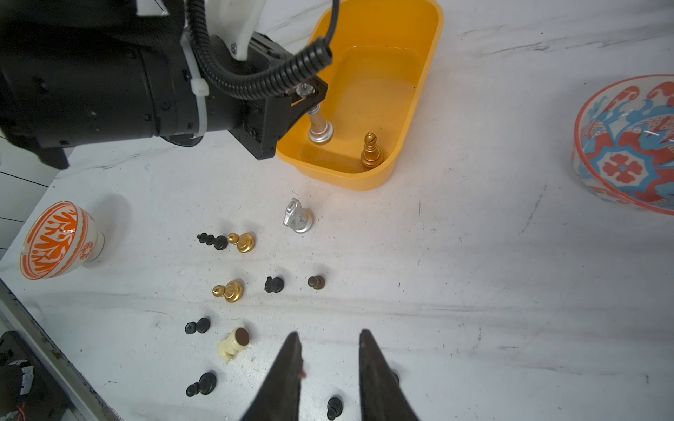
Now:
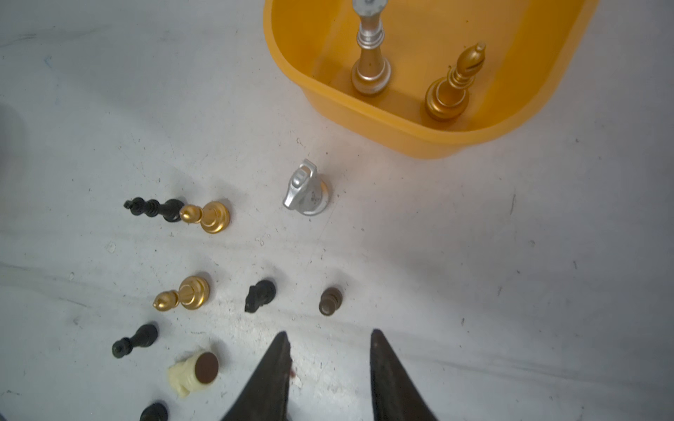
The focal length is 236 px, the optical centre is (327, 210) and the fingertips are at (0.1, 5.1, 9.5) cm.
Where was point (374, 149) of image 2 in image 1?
[336, 190]
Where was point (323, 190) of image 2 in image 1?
[308, 216]
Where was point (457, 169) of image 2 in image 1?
[385, 194]
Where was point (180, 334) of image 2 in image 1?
[224, 322]
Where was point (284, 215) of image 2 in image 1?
[287, 235]
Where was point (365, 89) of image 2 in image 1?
[327, 159]
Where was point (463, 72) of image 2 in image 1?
[369, 144]
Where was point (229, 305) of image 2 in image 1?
[255, 297]
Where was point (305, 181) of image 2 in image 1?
[293, 208]
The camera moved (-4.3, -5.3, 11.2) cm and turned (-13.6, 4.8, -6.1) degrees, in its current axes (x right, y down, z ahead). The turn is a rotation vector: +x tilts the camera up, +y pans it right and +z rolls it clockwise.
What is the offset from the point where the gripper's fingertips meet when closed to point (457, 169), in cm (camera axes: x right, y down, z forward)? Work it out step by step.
In image 1: (385, 194)
Lens distortion: small
Corrected for the turn = (385, 194) rotated by (13.6, -4.8, 6.1) degrees = (371, 142)
Disparity in x = 371 - 457 = -86 px
Pixels from centre = 371 - 327 = 44 px
Depth = (focal length · move right - pixels from centre · move ahead) / disparity = (236 · (-4.3) - 44 · 11.2) / (-86) = (-1014.8 - 492.8) / (-86) = -1507.6 / (-86) = 17.5 cm
Right of the camera ≈ 9.7 cm
Down from the camera ≈ -2.8 cm
From the fingertips = (right, down, depth) - fingertips = (9.7, -2.8, 17.5) - (0.1, 5.1, 9.5) = (9.6, -7.9, 8.0) cm
If I closed now, would that point be between the fingertips? no
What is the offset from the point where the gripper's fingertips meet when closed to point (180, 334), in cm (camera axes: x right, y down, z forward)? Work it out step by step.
In image 1: (224, 322)
Lens distortion: small
Corrected for the turn = (224, 322) rotated by (13.6, -4.8, 6.1) degrees = (200, 251)
Disparity in y = 251 - 334 = -83 px
Pixels from centre = 251 - 210 = 41 px
Depth = (focal length · move down - pixels from centre · move ahead) / disparity = (236 · (-5.3) - 41 · 11.2) / (-83) = (-1250.8 - 459.2) / (-83) = -1710 / (-83) = 20.6 cm
Right of the camera ≈ -12.8 cm
Down from the camera ≈ 10.1 cm
From the fingertips = (right, down, depth) - fingertips = (-12.8, 10.1, 20.6) - (0.1, 5.1, 9.5) = (-12.9, 5.0, 11.1) cm
If I closed now, would that point be between the fingertips? no
